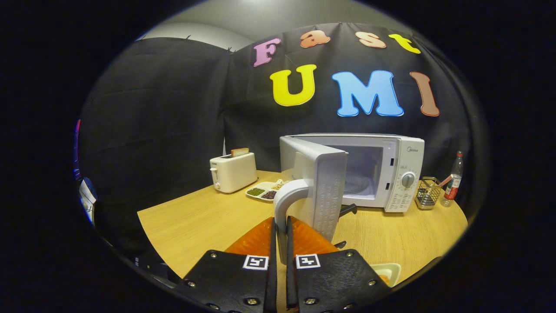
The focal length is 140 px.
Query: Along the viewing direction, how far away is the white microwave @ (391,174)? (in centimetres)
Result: Approx. 28.8 centimetres
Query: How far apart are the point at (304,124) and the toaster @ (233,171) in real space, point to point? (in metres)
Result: Approx. 0.450 metres
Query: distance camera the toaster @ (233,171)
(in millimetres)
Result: Approx. 575 millimetres
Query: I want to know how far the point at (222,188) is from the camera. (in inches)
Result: Approx. 22.4 inches
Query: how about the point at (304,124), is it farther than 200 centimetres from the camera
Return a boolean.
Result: False
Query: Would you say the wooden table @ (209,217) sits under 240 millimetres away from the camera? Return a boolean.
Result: False
